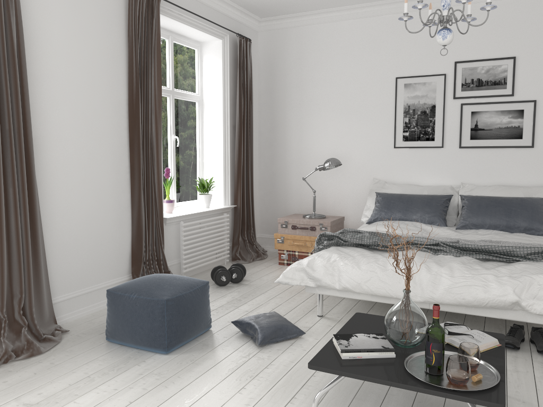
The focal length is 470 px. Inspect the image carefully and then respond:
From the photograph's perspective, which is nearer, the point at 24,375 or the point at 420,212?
the point at 24,375

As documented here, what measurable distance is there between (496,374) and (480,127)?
3652mm

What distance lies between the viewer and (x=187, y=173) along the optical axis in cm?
550

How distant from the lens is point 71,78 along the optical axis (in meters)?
3.54

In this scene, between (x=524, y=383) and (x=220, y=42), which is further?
(x=220, y=42)

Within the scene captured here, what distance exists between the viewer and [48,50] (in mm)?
3358

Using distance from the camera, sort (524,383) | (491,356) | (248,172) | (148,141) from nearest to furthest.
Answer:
(491,356), (524,383), (148,141), (248,172)

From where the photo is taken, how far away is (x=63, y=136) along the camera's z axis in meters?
3.51

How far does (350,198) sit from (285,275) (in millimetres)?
2441

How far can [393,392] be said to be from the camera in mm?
2515

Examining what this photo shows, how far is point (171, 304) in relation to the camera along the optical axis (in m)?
2.99

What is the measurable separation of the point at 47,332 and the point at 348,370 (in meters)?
2.22

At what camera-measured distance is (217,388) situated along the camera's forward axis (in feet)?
8.41

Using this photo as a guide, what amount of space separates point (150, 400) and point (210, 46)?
13.8 ft

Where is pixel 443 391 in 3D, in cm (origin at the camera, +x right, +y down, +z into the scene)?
(69, 76, 189)

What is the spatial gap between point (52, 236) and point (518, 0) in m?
4.94

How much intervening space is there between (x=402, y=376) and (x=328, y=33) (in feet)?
15.3

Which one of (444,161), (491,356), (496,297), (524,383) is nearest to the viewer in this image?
(491,356)

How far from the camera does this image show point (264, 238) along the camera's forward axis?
6361mm

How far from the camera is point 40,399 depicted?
8.00ft

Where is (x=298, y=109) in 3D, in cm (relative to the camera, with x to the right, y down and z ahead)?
(35, -120, 599)

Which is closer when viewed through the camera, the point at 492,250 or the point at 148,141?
the point at 492,250

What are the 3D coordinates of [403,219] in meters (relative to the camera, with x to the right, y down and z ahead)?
(1.37, 0.17, 4.85)
